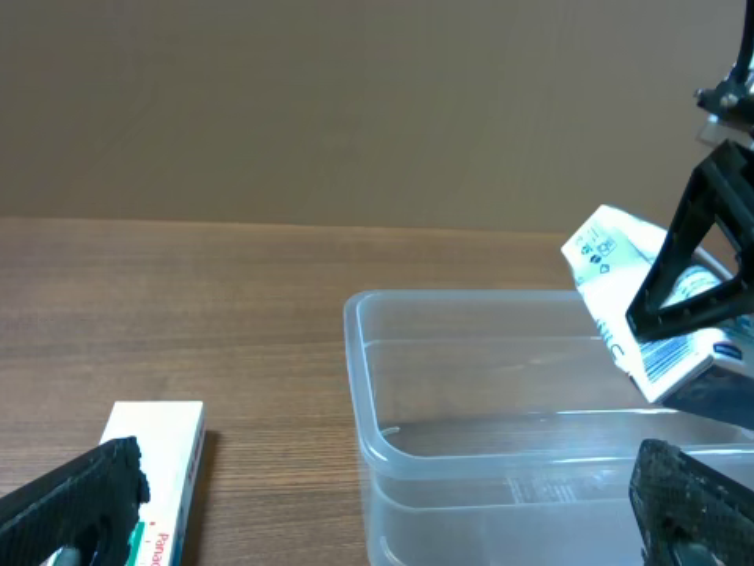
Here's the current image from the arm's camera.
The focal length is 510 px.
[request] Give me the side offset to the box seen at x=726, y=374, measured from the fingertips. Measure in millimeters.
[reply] 139 mm right, approximately.
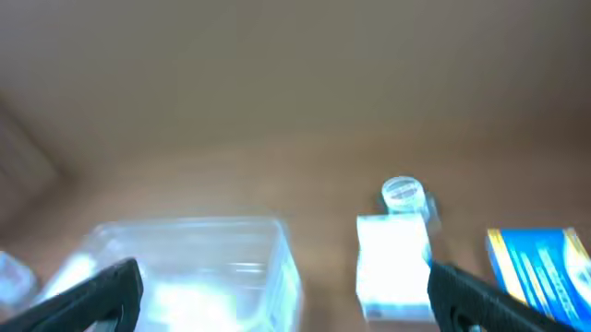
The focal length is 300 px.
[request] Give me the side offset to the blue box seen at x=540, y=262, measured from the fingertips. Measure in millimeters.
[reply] 268 mm right, approximately.
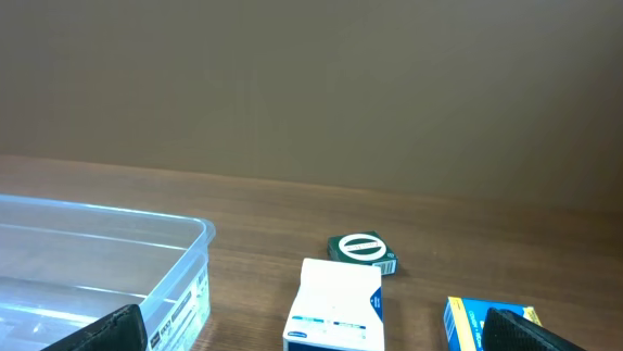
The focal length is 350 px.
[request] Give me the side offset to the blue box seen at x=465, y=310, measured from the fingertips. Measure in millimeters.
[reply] 131 mm right, approximately.
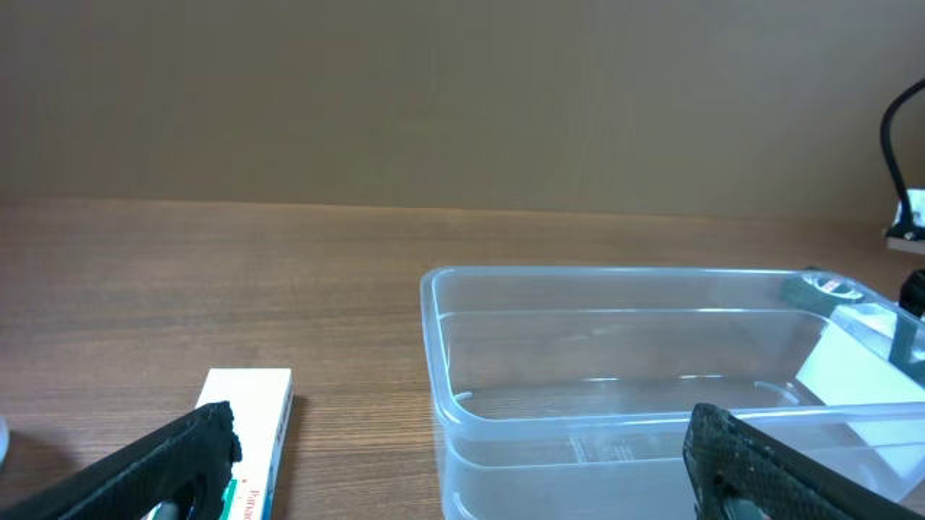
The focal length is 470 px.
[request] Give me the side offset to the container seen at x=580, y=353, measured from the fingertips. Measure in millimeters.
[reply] 85 mm right, approximately.
